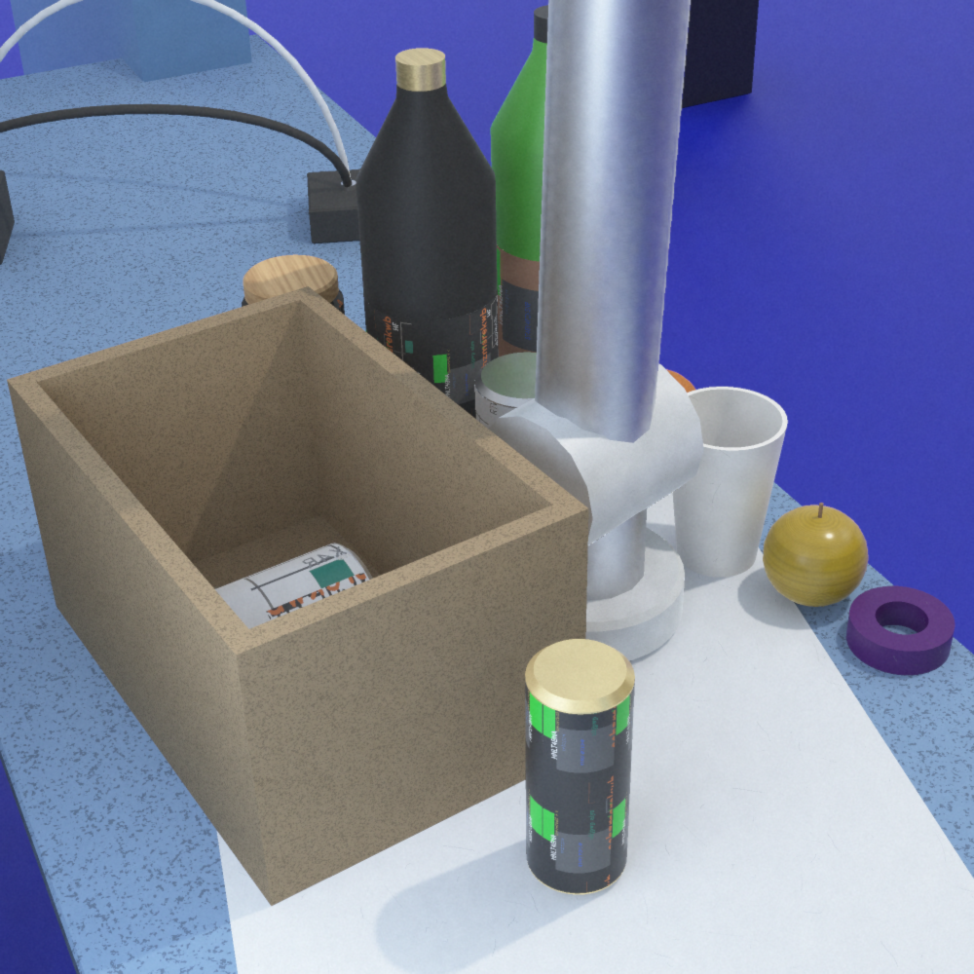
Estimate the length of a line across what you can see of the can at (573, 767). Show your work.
Physical size ≈ 5.1 cm
Opposite edges: (526, 767), (630, 767)
Apparent size = 630 − 526 = 104 px
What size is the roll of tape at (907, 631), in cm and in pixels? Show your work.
Physical size ≈ 6.2 cm
Opposite edges: (847, 621), (952, 639)
Apparent size = √((952 − 847)² + (639 − 621)²) = 107 px
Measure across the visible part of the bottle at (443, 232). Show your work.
Physical size ≈ 8.6 cm
Opposite edges: (359, 234), (496, 231)
Apparent size = √((496 − 359)² + (234 − 231)²) = 137 px
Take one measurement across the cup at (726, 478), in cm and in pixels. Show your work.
Physical size ≈ 12.2 cm
Opposite edges: (712, 575), (740, 388)
Apparent size = √((740 − 712)² + (575 − 388)²) = 189 px
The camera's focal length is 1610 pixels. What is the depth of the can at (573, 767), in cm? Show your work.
Distance from the camera = focal length × physical size / apparent size = 1610 × 5.1 / 104 = 79.0 cm
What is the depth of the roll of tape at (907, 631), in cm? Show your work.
Distance from the camera = focal length × physical size / apparent size = 1610 × 6.2 / 107 = 93.3 cm
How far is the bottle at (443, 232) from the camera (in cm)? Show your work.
Distance from the camera = focal length × physical size / apparent size = 1610 × 8.6 / 137 = 101.1 cm
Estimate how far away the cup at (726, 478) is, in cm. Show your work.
Distance from the camera = focal length × physical size / apparent size = 1610 × 12.2 / 189 = 103.9 cm
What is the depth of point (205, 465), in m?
1.03
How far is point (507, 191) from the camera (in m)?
1.07
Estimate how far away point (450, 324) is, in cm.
102.6
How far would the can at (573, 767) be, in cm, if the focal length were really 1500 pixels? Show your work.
Distance from the camera = focal length × physical size / apparent size = 1500 × 5.1 / 104 = 73.6 cm
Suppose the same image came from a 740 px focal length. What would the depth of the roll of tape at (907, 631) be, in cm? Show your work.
Distance from the camera = focal length × physical size / apparent size = 740 × 6.2 / 107 = 42.9 cm
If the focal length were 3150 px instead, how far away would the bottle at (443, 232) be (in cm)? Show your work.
Distance from the camera = focal length × physical size / apparent size = 3150 × 8.6 / 137 = 197.7 cm
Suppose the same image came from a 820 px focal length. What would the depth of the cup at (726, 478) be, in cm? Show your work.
Distance from the camera = focal length × physical size / apparent size = 820 × 12.2 / 189 = 52.9 cm
